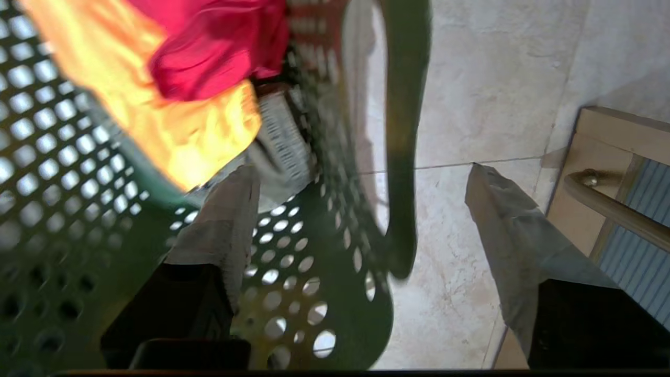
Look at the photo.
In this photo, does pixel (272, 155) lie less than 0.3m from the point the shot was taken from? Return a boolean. false
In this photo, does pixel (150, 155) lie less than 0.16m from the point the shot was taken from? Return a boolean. false
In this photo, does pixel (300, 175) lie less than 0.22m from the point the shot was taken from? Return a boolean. false
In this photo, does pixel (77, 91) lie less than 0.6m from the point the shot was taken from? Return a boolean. true
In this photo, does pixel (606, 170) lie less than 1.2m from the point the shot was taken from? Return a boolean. true
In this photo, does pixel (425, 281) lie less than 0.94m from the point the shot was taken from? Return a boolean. true
